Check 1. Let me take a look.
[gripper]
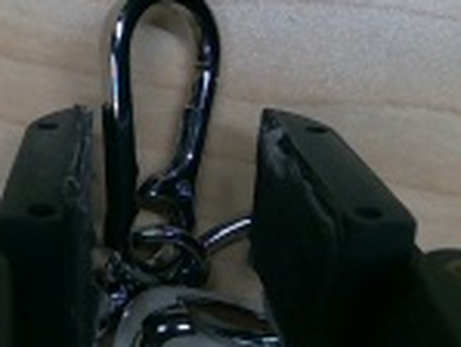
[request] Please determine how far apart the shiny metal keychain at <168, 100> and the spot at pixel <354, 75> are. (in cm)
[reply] about 3.2 cm
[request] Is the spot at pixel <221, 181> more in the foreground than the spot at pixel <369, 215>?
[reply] no
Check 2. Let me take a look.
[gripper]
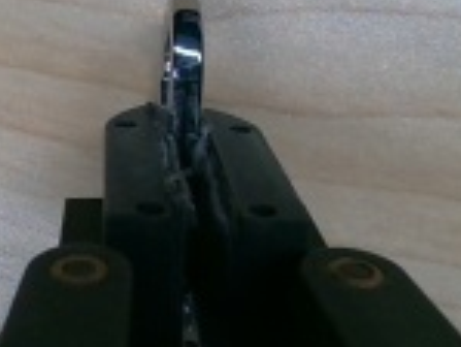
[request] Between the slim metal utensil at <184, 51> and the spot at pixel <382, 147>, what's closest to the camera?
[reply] the slim metal utensil at <184, 51>
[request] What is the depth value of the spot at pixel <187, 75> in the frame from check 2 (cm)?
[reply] about 9.0 cm
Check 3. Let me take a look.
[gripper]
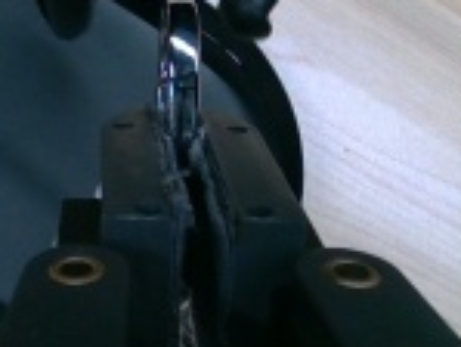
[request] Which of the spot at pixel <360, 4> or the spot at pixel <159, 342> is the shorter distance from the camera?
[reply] the spot at pixel <159, 342>
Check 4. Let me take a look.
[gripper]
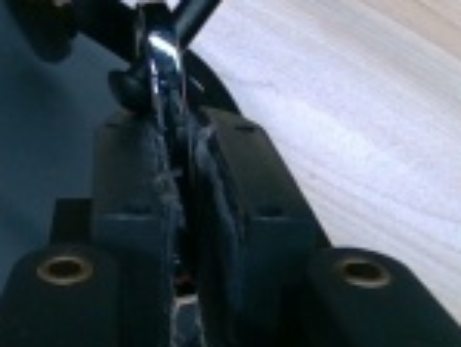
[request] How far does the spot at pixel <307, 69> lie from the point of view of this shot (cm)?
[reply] about 30.1 cm
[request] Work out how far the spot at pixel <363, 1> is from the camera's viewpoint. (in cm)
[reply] about 30.9 cm
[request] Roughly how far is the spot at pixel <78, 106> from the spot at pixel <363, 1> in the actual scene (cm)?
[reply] about 13.5 cm
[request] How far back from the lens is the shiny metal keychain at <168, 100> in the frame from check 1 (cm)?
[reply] about 11.1 cm
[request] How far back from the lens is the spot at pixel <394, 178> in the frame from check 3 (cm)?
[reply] about 30.0 cm
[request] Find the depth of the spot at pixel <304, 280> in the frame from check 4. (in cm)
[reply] about 7.7 cm
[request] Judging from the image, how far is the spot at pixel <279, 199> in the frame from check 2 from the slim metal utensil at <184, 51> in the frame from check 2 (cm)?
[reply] about 2.8 cm
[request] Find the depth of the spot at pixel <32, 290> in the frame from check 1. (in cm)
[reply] about 7.0 cm
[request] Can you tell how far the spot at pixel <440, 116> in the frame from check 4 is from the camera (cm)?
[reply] about 30.7 cm
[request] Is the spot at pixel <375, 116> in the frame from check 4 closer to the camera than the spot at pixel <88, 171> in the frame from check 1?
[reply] no
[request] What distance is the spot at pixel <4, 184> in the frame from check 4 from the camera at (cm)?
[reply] about 27.3 cm
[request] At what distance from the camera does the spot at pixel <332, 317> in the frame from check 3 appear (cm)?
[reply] about 7.0 cm
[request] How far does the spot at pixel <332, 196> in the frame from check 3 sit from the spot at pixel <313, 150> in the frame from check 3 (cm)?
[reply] about 2.1 cm
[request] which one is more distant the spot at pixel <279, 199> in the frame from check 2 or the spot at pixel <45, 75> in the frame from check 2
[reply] the spot at pixel <45, 75> in the frame from check 2
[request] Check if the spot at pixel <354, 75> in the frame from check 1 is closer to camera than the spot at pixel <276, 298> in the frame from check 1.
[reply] no
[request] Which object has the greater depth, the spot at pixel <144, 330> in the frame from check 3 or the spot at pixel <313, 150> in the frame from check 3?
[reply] the spot at pixel <313, 150> in the frame from check 3
